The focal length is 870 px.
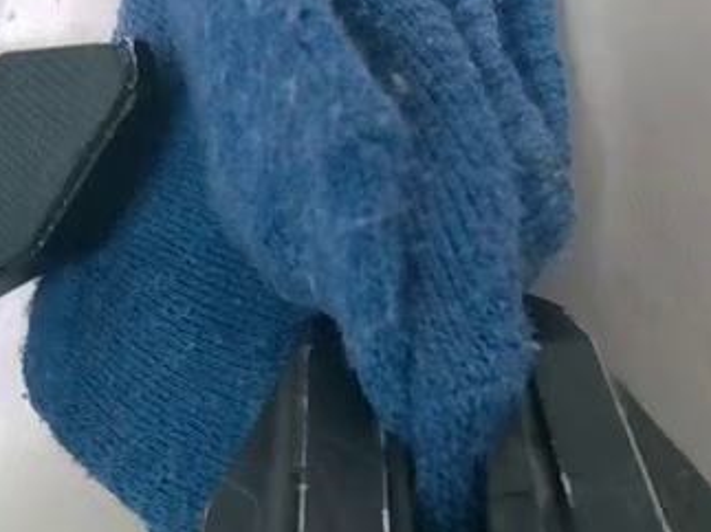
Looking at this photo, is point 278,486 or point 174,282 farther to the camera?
point 174,282

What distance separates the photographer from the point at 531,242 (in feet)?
0.298

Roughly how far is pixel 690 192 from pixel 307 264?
4.2cm

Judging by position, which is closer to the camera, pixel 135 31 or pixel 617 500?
pixel 617 500

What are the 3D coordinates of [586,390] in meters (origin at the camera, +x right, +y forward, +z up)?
(0.019, 0.072, -0.010)

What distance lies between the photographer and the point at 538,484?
0.065m

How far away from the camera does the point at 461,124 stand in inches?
3.12

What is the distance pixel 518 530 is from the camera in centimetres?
6.2

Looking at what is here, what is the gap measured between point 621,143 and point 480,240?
0.032m

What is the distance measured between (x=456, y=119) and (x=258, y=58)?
0.020 metres

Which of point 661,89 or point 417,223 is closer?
point 417,223

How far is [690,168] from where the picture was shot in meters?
0.092

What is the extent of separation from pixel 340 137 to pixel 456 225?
12 mm

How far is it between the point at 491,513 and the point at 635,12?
0.064 m

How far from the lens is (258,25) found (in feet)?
0.267

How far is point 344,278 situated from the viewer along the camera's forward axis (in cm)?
7.0

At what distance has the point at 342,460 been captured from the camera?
0.211 feet

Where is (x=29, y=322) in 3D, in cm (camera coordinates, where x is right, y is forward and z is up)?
(-4.8, 12.7, -0.8)

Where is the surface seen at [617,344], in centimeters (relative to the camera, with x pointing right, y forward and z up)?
(2.7, 9.2, -0.8)

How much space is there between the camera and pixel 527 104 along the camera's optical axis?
0.092 m
